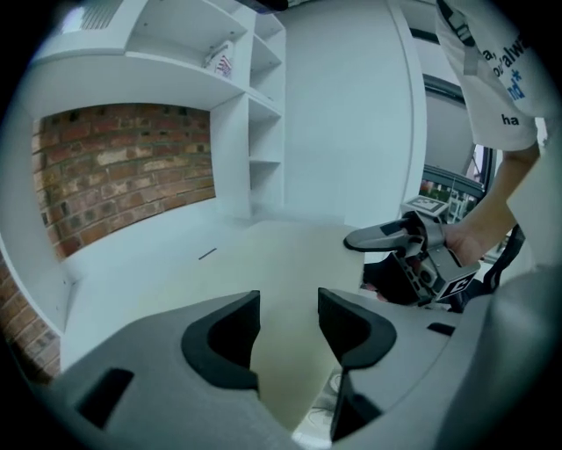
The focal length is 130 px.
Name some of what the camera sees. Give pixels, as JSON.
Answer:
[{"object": "cream board", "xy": [281, 256]}]

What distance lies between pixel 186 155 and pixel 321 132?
67.4cm

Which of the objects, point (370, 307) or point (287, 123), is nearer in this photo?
point (370, 307)

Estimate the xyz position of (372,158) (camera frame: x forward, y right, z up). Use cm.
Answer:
(56.6, 44.0, 33.8)

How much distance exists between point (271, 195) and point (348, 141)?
51.1 cm

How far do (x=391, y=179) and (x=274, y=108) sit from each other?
678mm

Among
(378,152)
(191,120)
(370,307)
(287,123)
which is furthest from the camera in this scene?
(287,123)

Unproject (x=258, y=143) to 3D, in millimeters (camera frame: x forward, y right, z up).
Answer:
(687, -157, 468)

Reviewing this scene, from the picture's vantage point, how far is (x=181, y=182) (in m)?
0.499

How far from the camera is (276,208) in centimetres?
72.7

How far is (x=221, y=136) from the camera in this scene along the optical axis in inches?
18.31

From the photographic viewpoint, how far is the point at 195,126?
1.539ft

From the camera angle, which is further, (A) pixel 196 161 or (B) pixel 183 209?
(A) pixel 196 161

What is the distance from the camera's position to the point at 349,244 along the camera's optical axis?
17.1 centimetres

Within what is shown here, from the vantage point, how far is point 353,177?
63.9cm

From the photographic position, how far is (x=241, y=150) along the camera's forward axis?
17.83 inches

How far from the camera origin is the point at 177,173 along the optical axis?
473 millimetres

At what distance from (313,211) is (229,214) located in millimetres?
470
